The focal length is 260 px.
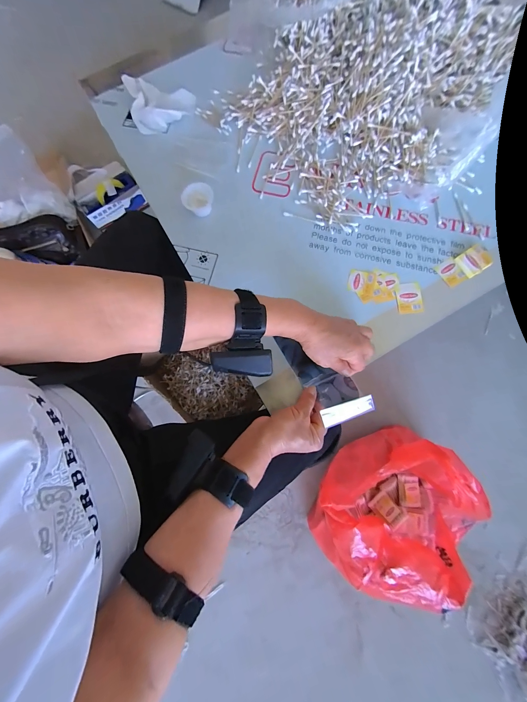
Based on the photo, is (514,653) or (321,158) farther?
(514,653)

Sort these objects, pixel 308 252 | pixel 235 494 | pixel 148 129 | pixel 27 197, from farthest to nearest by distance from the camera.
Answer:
1. pixel 27 197
2. pixel 148 129
3. pixel 308 252
4. pixel 235 494

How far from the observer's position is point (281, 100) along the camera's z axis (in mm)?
474

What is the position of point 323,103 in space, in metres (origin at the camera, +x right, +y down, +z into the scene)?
(0.103, -0.429, 0.457)

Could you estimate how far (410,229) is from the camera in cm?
45.3

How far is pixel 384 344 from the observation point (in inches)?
16.62

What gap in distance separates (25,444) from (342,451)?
2.279 ft

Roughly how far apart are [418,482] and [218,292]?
2.326 ft

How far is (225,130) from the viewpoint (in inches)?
19.76

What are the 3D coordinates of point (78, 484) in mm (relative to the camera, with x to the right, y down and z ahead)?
(-134, 96, 190)

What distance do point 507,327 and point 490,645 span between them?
2.964 ft

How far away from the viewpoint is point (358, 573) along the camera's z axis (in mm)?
548

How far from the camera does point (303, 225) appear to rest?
458 mm

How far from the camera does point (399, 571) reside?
0.55m

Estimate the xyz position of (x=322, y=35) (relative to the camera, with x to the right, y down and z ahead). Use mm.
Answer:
(102, -546, 457)

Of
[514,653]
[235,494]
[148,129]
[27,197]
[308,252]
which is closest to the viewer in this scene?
[235,494]

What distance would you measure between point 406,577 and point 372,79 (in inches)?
36.35

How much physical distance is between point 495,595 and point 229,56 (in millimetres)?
1474

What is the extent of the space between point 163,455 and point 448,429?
874 mm

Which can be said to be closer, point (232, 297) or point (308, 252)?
point (232, 297)

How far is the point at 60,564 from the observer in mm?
154

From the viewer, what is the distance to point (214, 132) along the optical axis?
0.50 metres

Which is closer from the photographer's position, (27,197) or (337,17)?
(337,17)
